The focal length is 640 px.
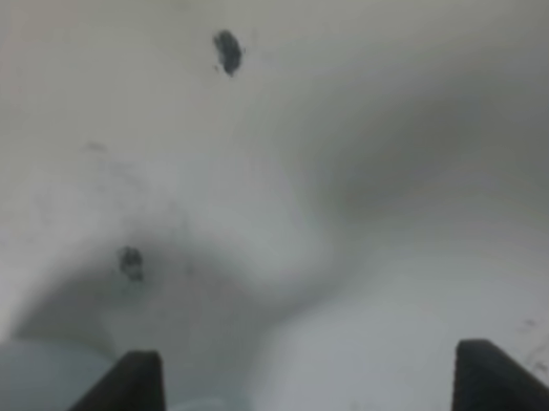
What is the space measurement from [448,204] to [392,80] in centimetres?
4.0

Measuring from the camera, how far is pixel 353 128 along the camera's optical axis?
0.18m

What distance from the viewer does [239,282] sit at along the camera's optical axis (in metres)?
0.19

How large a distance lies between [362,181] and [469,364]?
0.08 metres

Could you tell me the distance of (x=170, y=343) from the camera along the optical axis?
19.8 cm

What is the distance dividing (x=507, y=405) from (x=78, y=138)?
137mm

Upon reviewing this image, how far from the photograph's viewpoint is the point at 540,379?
0.652 feet

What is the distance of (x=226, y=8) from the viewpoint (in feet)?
0.58

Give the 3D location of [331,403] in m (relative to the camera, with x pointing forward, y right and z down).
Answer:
(0.201, 0.018, 0.062)

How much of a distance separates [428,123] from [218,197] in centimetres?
6.4

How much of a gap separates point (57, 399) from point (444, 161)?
0.450ft

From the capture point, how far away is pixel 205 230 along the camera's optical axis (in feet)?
0.62

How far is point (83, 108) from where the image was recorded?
0.18 metres

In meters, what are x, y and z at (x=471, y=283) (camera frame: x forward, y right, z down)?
(0.193, 0.060, 0.024)

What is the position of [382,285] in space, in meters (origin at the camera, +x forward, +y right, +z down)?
(0.193, 0.033, 0.024)

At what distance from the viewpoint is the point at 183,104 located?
0.18 m

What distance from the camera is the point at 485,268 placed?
0.19 m

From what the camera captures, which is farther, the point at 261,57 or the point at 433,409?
the point at 433,409

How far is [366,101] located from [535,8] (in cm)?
5.1
